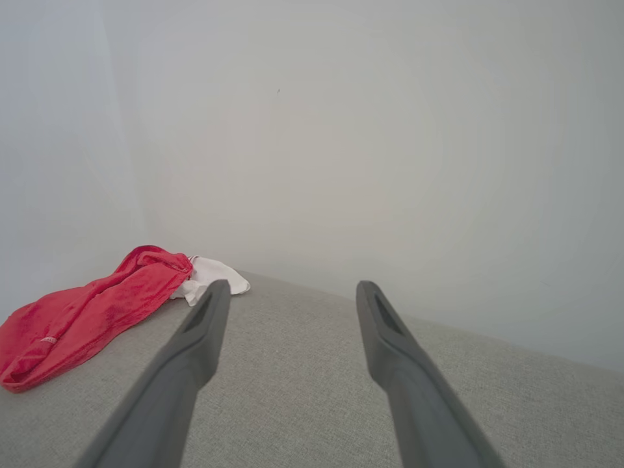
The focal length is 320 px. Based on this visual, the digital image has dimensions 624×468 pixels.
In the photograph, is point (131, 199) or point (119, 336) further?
point (131, 199)

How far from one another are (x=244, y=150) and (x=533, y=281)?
61.8 centimetres

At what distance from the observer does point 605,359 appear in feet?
1.697

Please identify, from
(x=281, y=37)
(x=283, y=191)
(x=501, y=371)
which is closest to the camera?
(x=501, y=371)

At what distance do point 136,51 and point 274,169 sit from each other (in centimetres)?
53.5

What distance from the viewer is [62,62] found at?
2.573 feet

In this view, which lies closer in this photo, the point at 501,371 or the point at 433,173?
the point at 501,371

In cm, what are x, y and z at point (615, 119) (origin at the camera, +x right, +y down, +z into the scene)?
(39.9, -15.0, 43.3)

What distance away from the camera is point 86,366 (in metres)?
0.349

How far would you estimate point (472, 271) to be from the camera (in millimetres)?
580

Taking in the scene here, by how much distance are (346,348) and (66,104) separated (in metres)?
0.961

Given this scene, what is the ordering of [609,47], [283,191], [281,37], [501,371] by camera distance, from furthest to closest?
[283,191]
[281,37]
[609,47]
[501,371]

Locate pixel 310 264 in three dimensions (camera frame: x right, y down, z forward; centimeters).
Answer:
(-0.5, 7.1, 74.9)

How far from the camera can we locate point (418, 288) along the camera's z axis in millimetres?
639

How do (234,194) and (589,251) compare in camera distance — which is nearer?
(589,251)

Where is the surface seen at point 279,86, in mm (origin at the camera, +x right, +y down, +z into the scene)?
(-66, -302, 651)

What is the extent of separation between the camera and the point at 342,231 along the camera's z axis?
26.87 inches

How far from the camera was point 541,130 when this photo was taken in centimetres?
47.5

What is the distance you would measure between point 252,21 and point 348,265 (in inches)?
21.34

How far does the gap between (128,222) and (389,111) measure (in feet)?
2.933

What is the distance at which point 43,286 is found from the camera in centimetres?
82.7

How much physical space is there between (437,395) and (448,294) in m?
0.593

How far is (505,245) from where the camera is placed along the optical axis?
0.543 meters
